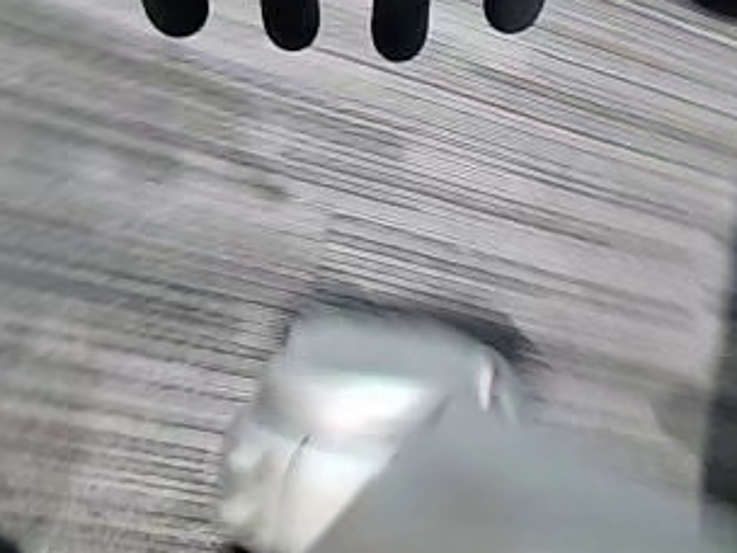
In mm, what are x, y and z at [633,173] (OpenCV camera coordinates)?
(248, -97, 694)

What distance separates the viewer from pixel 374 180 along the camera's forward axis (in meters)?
0.64

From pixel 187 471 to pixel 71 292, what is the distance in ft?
0.54

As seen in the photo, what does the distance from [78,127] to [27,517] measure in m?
0.29

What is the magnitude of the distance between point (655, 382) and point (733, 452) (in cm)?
10.8

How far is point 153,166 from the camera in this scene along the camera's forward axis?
59.4 cm

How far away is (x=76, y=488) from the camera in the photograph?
0.60 metres

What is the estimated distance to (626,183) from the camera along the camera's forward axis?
0.69m

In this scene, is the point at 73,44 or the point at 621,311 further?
the point at 621,311

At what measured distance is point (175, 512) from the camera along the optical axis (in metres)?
0.61

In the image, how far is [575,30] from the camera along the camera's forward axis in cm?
67.5

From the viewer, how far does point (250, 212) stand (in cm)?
61.3

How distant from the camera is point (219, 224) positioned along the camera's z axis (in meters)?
0.61

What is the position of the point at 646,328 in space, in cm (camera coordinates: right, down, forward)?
(25.8, 4.7, 70.2)

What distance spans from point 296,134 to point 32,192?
0.20 m

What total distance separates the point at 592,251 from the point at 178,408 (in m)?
0.38

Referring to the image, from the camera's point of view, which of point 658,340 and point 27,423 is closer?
point 27,423

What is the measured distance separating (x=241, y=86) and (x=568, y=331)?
35.7cm

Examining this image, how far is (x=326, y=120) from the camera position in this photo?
624 mm

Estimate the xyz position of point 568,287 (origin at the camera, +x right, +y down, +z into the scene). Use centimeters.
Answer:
(18.1, 0.9, 68.2)
